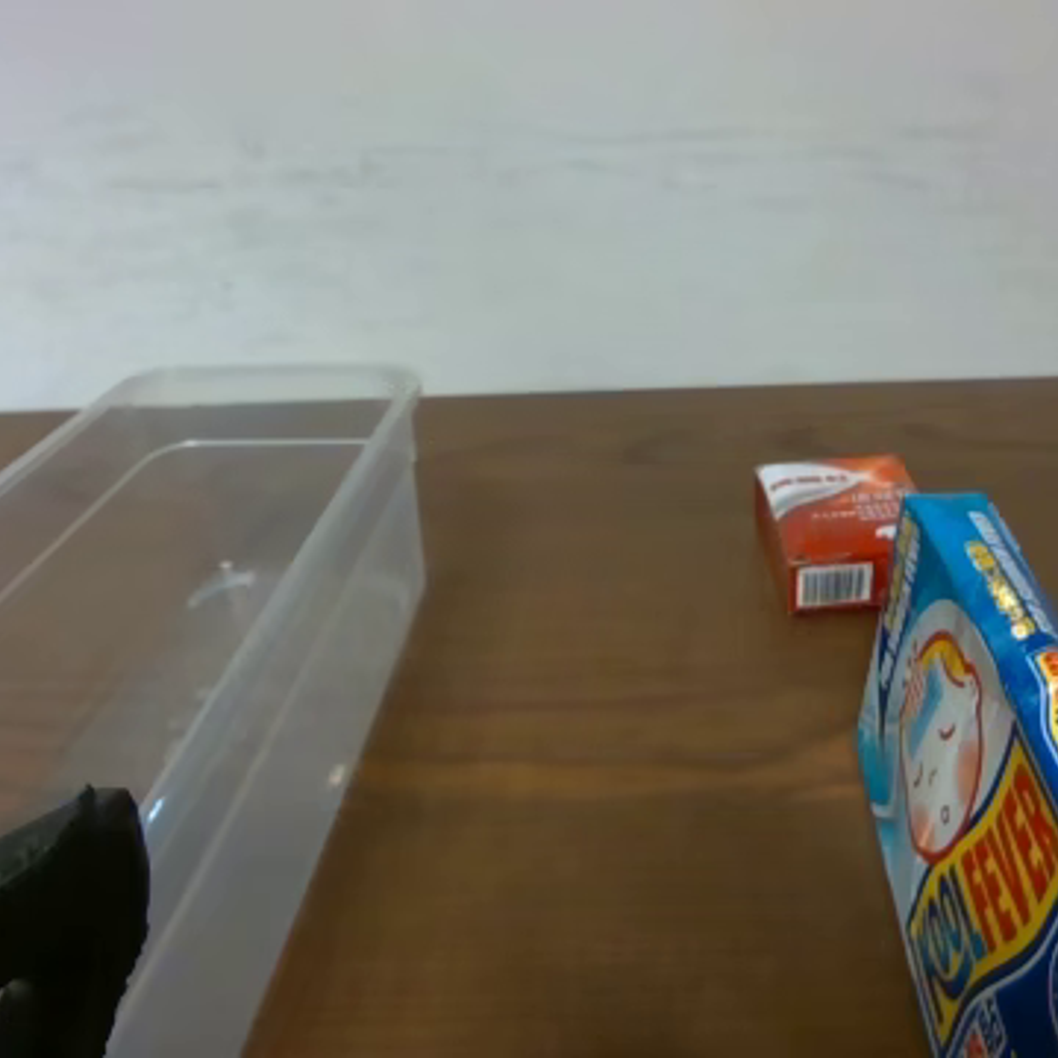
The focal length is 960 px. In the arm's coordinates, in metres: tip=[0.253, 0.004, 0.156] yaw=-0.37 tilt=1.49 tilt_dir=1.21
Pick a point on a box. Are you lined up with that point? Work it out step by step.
Box: at (830, 498)
Going straight down, the gripper lands: below the image
Error right in the image ≈ 0.081 m
Error up in the image ≈ 0.307 m
Image right, in the arm's axes = (cos(yaw), sin(yaw)) = (cos(-0.37), sin(-0.37)) = (0.932, -0.362)
Image up, in the arm's axes = (-sin(yaw), cos(yaw)) = (0.362, 0.932)
Move = error right · image right + error up · image up = 0.081 · (0.932, -0.362) + 0.307 · (0.362, 0.932) = (0.187, 0.257) m
Target = tip + move = (0.253, 0.004) + (0.187, 0.257) = (0.440, 0.261) m
Distance to move = √(0.187² + 0.257²) = 0.318 m
Lined up (within 0.02 m)? 0.318 ≥ 0.02, so no
